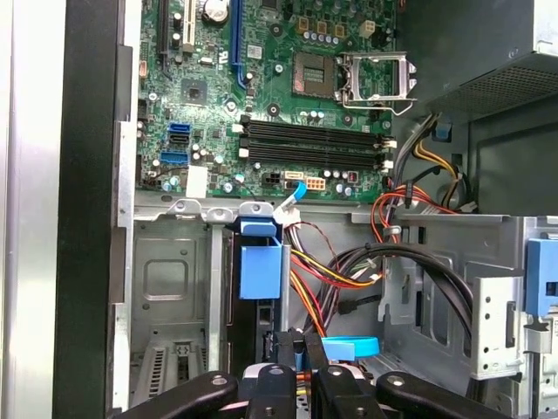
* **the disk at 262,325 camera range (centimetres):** 17.9
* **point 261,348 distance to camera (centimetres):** 17.9
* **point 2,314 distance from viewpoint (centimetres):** 27.9
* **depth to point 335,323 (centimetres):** 35.9
